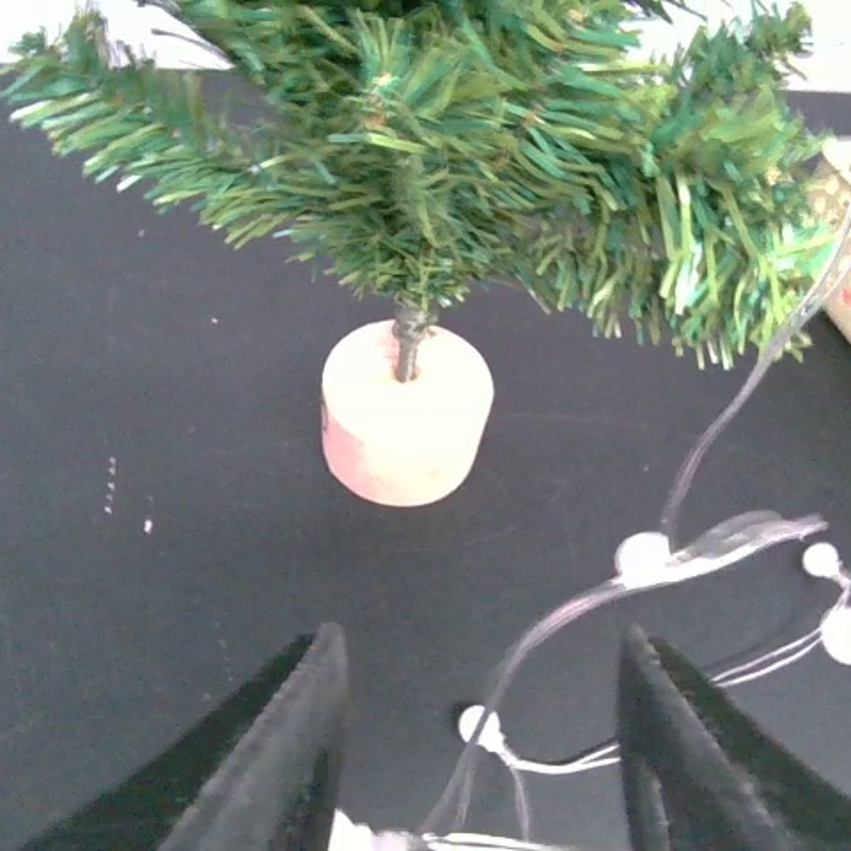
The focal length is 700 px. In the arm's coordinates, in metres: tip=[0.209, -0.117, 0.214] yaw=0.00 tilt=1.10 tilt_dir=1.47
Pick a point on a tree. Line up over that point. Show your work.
Tree: at (447, 146)
Going straight down, the gripper lands at: (380, 844)
Offset right in the image ≈ -0.012 m (as if seen from straight overhead; perspective puts the point's pixel right of the landing spot)
Offset up in the image ≈ 0.091 m
Image right, in the arm's axes = (cos(yaw), sin(yaw)) = (cos(0.00), sin(0.00)) = (1.000, 0.000)
Image up, in the arm's axes = (-sin(yaw), cos(yaw)) = (0.000, 1.000)
Move = offset right × image right + offset up × image up = -0.012 × (1.000, 0.000) + 0.091 × (0.000, 1.000) = (-0.012, 0.091) m
New position = tip + move = (0.209, -0.117) + (-0.012, 0.091) = (0.197, -0.026) m
Distance to move = √((-0.012)² + 0.091²) = 0.092 m
Lined up before the move (within 0.02 m)? 0.092 ≥ 0.02, so no
